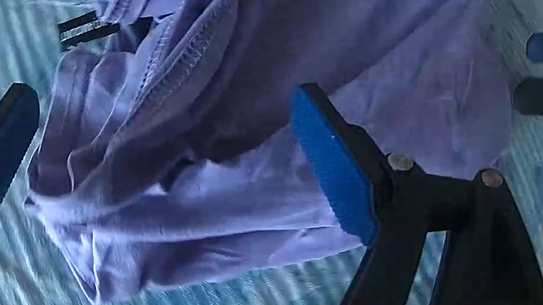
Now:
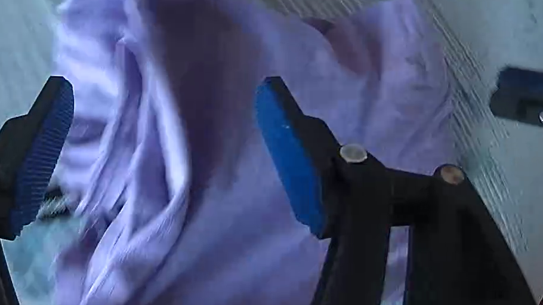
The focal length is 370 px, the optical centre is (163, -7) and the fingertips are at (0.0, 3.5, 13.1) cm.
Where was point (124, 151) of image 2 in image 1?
out of view
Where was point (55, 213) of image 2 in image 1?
[85, 32]
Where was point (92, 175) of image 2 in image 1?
out of view
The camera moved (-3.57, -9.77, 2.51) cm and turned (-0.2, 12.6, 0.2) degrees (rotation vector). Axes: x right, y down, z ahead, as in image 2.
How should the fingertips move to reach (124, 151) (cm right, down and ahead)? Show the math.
In image 1: out of view, so can't triangulate
Depth ≈ 17.1 cm
Right of the camera ≈ -1.9 cm
Down from the camera ≈ 7.8 cm
Offset = (right, down, depth) - fingertips = (-1.9, 7.8, 17.1) - (0.0, 3.5, 13.1) = (-1.9, 4.3, 4.0) cm
Between the fingers? no
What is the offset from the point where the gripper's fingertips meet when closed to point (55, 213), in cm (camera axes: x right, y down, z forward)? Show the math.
In image 1: (85, 32)
Lens distortion: too large to triangulate
Depth ≈ 16.7 cm
Right of the camera ≈ -5.8 cm
Down from the camera ≈ 11.8 cm
Offset = (right, down, depth) - fingertips = (-5.8, 11.8, 16.7) - (0.0, 3.5, 13.1) = (-5.8, 8.3, 3.6) cm
Between the fingers? no
